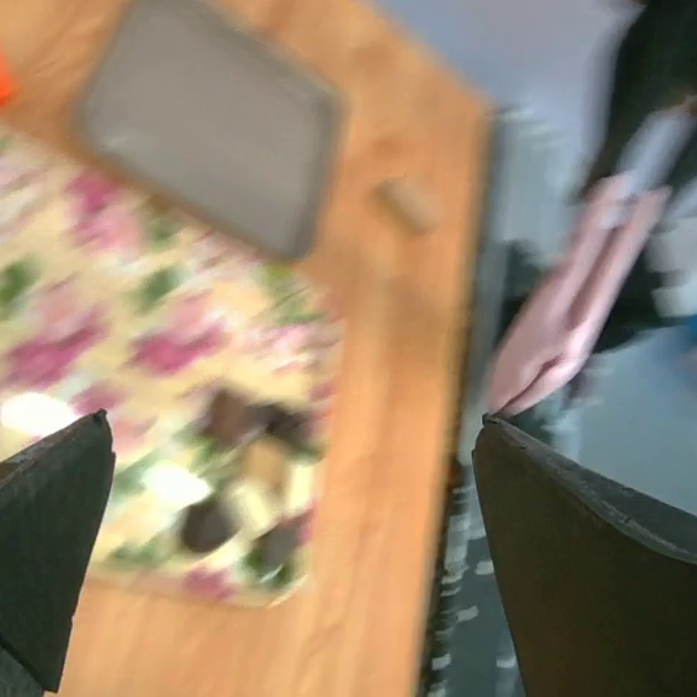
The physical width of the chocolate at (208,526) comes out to 3 centimeters.
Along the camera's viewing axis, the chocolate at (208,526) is 35 centimeters out.
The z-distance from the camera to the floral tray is 33 centimeters.
